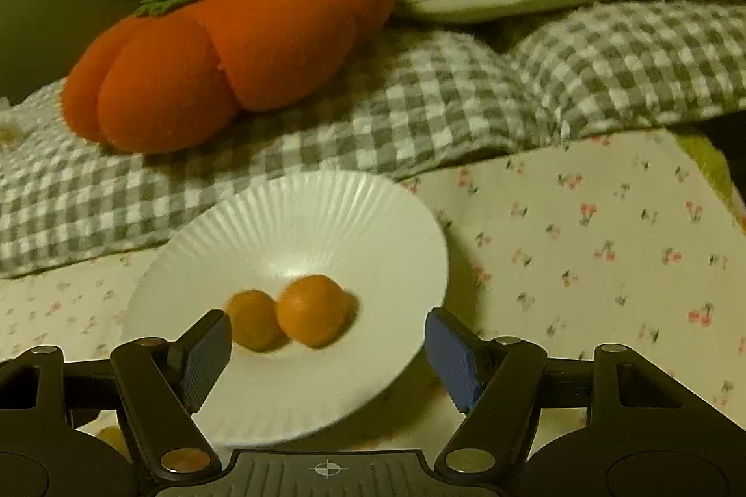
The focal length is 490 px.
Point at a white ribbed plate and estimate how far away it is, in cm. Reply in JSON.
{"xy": [359, 229], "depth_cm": 32.6}
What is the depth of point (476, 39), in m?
0.49
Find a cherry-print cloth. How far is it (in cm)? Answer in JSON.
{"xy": [575, 247], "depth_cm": 28.1}
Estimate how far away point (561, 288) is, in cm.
26.4
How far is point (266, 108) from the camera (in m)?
0.40
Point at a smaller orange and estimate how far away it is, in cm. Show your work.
Position in the image: (250, 308)
Endpoints: (245, 290), (262, 351)
Size in the image = sqrt((262 - 245)^2 + (351 - 290)^2) = 63 px
True size: about 3.9 cm
Depth = focal length * true size / size in the image = 490 * 3.9 / 63 = 30.3 cm
